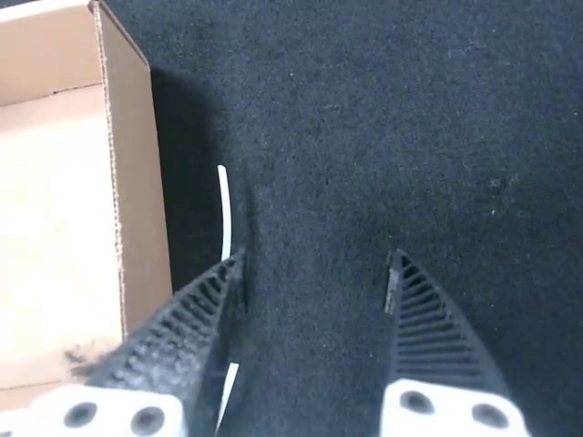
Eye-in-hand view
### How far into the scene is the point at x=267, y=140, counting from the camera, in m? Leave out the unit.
0.189

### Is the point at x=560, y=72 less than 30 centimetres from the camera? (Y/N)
Y

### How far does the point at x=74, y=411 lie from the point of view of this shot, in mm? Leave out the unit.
75

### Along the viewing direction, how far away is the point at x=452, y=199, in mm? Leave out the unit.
175

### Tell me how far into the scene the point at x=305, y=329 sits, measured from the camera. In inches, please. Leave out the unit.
6.7

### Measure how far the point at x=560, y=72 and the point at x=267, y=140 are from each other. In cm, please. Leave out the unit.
13.1

